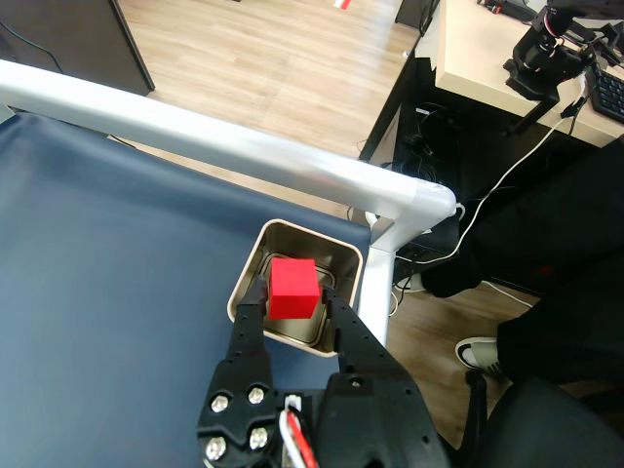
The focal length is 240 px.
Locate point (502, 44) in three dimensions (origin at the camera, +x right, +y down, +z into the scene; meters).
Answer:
(0.396, -0.380, 0.470)

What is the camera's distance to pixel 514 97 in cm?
40.1

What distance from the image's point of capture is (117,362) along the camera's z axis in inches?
7.73

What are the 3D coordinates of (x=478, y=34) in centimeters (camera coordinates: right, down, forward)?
(34.6, -39.9, 47.0)

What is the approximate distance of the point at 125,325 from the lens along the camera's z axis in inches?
8.11

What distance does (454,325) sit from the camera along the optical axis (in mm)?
994

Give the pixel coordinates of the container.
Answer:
[343,255]

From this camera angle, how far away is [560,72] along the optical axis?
1.225 feet

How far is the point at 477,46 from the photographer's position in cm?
45.0

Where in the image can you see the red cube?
(293, 287)

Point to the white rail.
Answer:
(245, 150)

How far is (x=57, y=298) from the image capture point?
0.20 meters

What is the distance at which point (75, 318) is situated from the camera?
0.20m
